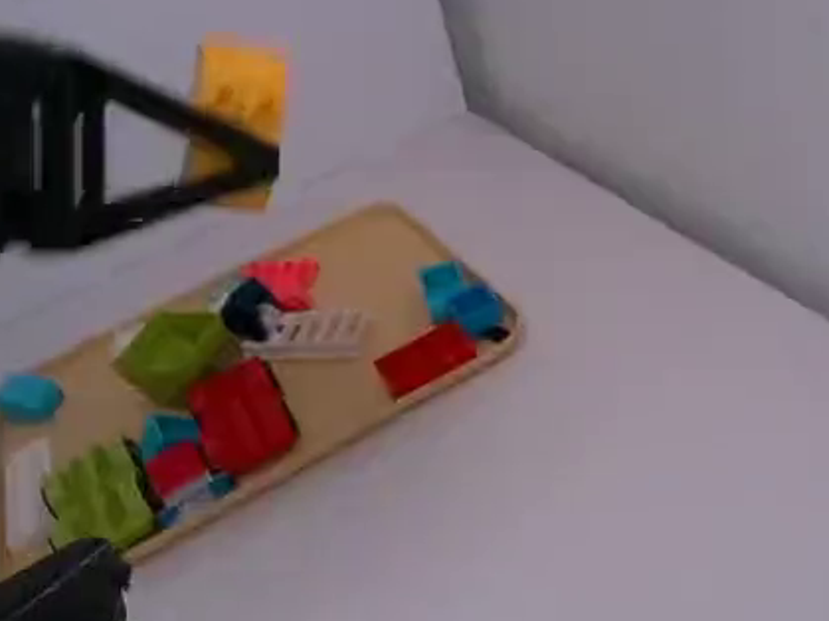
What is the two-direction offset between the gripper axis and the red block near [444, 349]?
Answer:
The in-plane displacement from the gripper axis to the red block near [444, 349] amounts to 3.7 centimeters to the left and 19.8 centimeters down.
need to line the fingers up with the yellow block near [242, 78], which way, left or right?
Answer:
Left for the yellow block near [242, 78].
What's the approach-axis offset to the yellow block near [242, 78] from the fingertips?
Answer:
Estimated 20.7 centimeters.
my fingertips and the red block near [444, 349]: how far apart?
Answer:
The fingertips are 44.9 centimeters from the red block near [444, 349].
